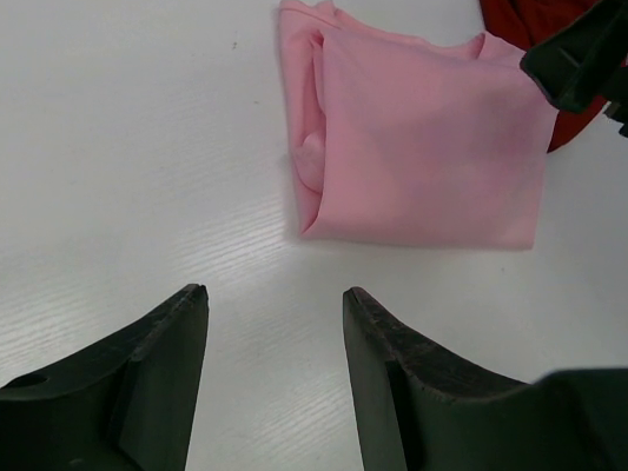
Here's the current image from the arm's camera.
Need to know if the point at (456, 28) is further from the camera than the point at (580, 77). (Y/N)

Y

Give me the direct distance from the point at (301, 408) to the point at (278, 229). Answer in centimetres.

13.4

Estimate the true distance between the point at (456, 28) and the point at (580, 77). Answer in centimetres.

24.6

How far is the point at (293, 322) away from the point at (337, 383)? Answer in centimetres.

5.8

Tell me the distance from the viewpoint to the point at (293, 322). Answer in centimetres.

34.5

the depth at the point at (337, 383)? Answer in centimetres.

34.9

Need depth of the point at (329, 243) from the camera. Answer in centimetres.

36.9

